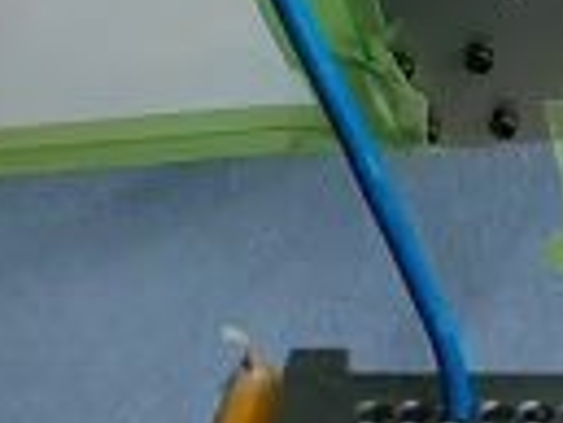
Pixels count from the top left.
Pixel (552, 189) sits 603 millimeters from the camera.
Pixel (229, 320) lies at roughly 660 millimeters from the camera.
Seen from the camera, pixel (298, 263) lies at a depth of 643 millimeters.
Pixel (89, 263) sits 664 millimeters from the camera.
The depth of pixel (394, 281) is 637 millimeters.
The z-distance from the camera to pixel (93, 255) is 662 millimeters.
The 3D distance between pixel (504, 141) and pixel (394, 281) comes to 173 millimeters.
